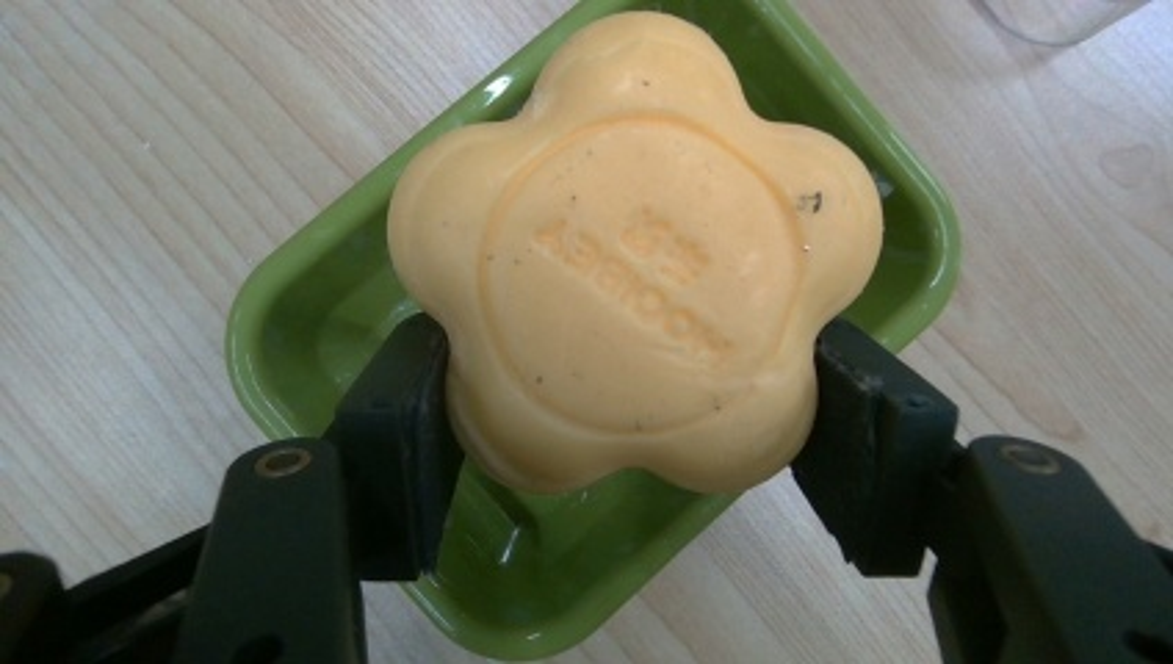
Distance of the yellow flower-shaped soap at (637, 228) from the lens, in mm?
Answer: Depth: 67 mm.
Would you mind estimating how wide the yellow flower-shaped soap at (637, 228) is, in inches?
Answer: Best guess: 2.3 in.
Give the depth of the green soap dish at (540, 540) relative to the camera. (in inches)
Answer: It's roughly 5.3 in from the lens.
